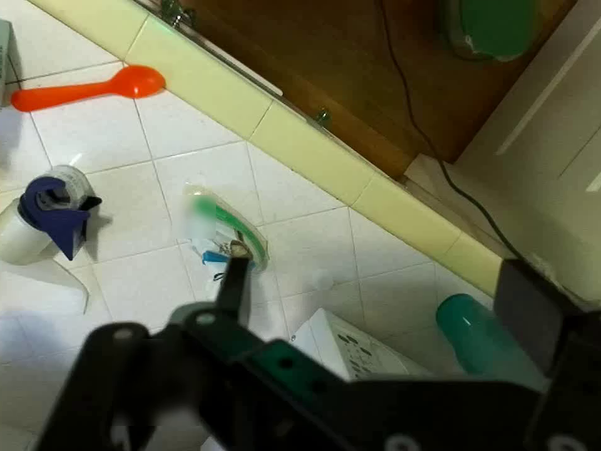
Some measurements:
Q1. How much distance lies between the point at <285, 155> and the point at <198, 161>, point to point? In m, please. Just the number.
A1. 0.102

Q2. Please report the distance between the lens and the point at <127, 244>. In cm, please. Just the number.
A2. 55.1

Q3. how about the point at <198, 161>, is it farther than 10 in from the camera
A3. yes

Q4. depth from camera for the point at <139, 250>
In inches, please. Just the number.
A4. 21.9

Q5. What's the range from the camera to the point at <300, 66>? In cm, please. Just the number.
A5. 150.3

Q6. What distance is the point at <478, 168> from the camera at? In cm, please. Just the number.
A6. 152.7

